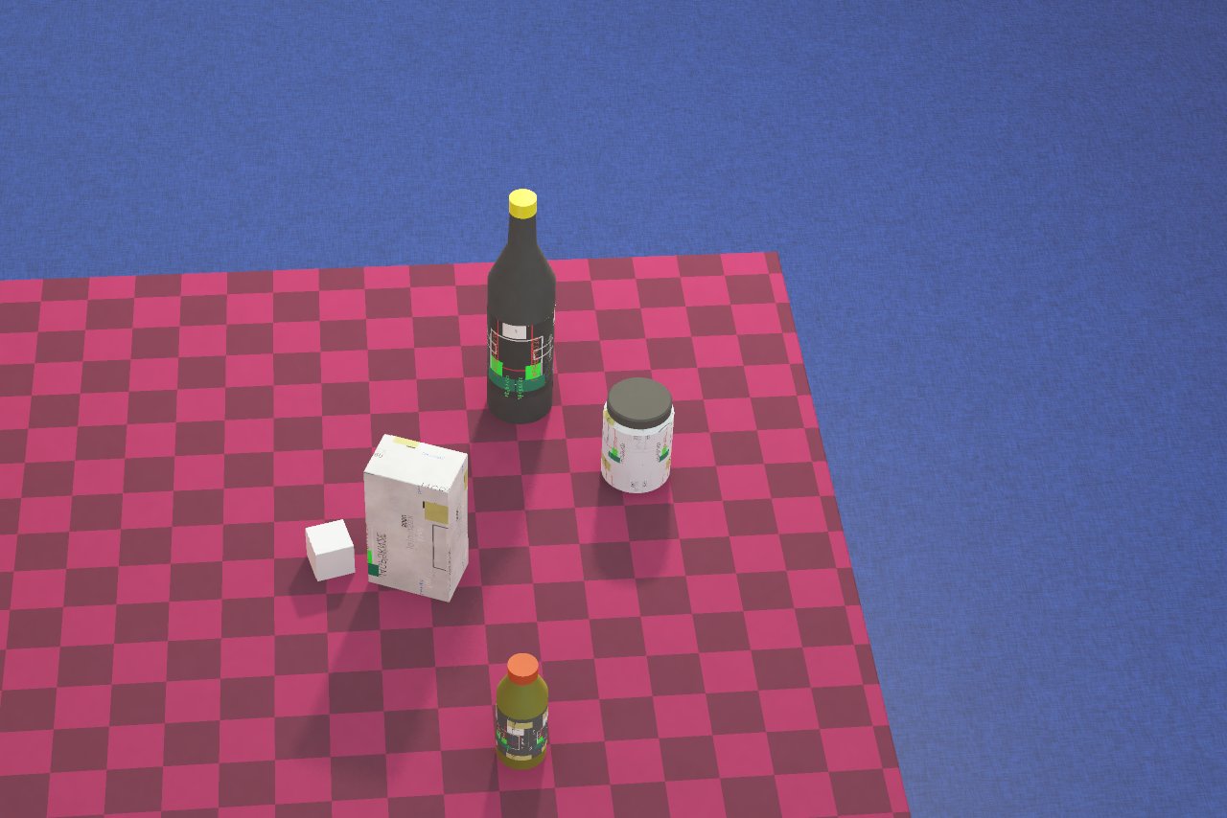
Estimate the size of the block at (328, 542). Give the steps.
Real span: about 5.6 cm
Edges: (324, 524), (336, 576)
Apparent span = sqrt((336 - 324)^2 + (576 - 524)^2) = 53 px
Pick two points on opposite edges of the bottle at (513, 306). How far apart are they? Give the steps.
Real span: about 7.4 cm
Edges: (487, 306), (554, 306)
Apparent span = 554 - 487 = 67 px
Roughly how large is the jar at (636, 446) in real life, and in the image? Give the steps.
Real span: about 12.9 cm
Edges: (634, 492), (640, 378)
Apparent span = sqrt((640 - 634)^2 + (492 - 378)^2) = 114 px
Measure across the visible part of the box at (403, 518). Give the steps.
Real span: about 10.5 cm
Edges: (366, 518), (467, 518)
Apparent span = 467 - 366 = 101 px
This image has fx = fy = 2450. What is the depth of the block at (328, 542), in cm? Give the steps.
Distance = focal length * real span / apparent span = 2450 * 5.6 / 53 = 258.9 cm
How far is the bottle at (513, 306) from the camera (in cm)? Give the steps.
Distance = focal length * real span / apparent span = 2450 * 7.4 / 67 = 270.6 cm
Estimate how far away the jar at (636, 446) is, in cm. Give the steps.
Distance = focal length * real span / apparent span = 2450 * 12.9 / 114 = 277.2 cm
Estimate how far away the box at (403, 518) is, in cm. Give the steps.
Distance = focal length * real span / apparent span = 2450 * 10.5 / 101 = 254.7 cm
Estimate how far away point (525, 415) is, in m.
2.807
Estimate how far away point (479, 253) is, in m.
4.178
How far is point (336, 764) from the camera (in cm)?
244.9
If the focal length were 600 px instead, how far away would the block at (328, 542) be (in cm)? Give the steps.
Distance = focal length * real span / apparent span = 600 * 5.6 / 53 = 63.4 cm
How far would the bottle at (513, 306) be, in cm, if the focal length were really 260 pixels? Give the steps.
Distance = focal length * real span / apparent span = 260 * 7.4 / 67 = 28.7 cm
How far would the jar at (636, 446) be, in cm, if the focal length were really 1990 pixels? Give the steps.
Distance = focal length * real span / apparent span = 1990 * 12.9 / 114 = 225.2 cm
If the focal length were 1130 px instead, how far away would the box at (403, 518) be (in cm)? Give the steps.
Distance = focal length * real span / apparent span = 1130 * 10.5 / 101 = 117.5 cm
